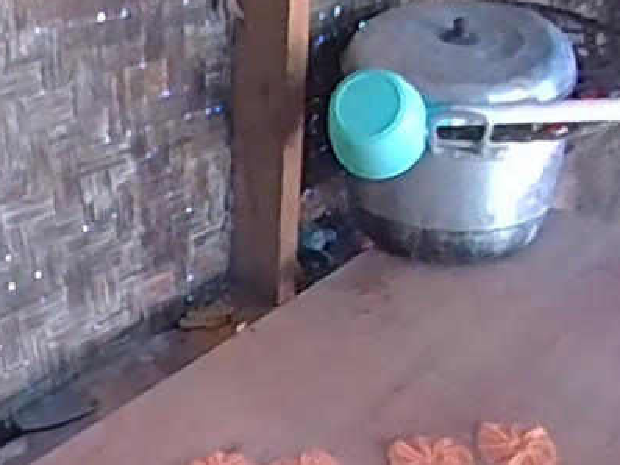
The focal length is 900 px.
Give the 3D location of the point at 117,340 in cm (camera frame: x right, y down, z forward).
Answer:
(-26.2, 14.8, 119.8)

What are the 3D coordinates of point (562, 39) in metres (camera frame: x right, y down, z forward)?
(0.335, -0.256, 1.240)

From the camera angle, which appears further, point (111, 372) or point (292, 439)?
point (111, 372)

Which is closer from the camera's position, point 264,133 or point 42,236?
point 42,236

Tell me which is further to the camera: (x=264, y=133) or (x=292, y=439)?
(x=264, y=133)

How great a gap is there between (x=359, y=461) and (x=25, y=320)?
1.461ft

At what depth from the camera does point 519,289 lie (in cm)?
119.9

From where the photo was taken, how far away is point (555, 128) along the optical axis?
1140 mm

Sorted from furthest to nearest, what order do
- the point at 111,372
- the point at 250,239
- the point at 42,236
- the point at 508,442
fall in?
the point at 250,239 > the point at 111,372 > the point at 42,236 > the point at 508,442

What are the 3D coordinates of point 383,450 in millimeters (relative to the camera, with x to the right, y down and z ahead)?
(75, 225, 927)

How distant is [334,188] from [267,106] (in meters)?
0.262

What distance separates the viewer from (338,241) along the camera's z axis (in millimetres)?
1466

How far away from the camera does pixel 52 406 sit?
109.9cm

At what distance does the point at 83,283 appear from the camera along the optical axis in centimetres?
112.3

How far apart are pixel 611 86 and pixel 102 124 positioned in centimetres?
66.1

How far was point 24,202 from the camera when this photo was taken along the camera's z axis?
101.3 cm

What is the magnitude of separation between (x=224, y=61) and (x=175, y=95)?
0.084 meters

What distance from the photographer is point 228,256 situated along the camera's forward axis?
1329mm

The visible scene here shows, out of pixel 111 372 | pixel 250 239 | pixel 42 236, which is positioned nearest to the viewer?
pixel 42 236

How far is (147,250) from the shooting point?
3.920ft

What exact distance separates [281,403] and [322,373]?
0.069 m

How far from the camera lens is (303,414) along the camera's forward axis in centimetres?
97.5

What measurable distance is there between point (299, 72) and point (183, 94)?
0.152 meters
